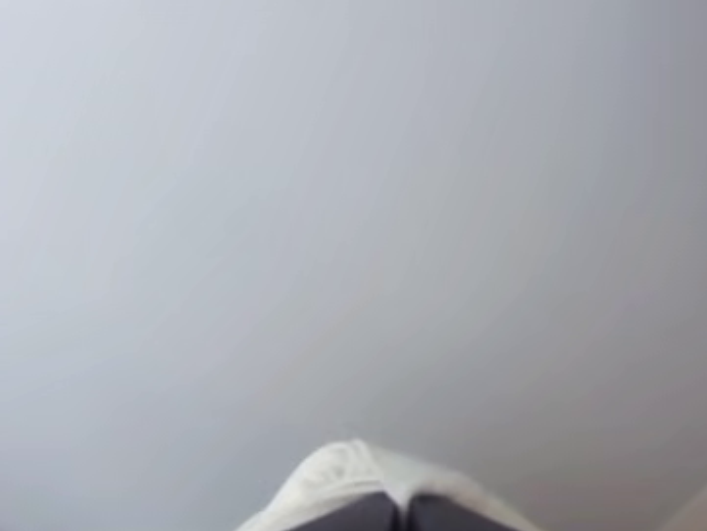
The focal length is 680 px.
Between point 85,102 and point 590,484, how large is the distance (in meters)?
0.902

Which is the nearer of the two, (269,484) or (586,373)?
(269,484)

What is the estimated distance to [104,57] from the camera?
1.853 feet

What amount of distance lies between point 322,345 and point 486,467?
1.084 feet

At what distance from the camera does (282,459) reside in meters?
0.790

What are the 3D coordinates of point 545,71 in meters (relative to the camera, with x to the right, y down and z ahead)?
(0.205, -0.215, 0.695)

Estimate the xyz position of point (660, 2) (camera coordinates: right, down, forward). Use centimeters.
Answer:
(35.6, -32.0, 70.0)

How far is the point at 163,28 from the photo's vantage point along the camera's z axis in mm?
570

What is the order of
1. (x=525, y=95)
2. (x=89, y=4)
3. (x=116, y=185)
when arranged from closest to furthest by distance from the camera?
(x=89, y=4) → (x=116, y=185) → (x=525, y=95)

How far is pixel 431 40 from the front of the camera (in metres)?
0.648

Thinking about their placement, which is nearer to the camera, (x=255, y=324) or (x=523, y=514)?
(x=255, y=324)

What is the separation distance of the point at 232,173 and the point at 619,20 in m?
0.463

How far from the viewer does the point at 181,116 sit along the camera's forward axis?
1.991 feet

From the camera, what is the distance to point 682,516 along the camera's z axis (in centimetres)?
113.7

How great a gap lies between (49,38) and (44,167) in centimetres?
12.1

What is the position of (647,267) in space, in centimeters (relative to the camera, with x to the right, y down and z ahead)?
(39.3, -0.3, 84.8)

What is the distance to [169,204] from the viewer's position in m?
0.635

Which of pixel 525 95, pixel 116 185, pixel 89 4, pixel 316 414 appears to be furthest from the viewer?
pixel 316 414

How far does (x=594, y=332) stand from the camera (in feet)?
2.832

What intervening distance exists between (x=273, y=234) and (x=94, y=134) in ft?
0.673

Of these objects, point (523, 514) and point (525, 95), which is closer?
point (525, 95)

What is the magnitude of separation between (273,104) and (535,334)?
43.9 centimetres

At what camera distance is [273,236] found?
680mm
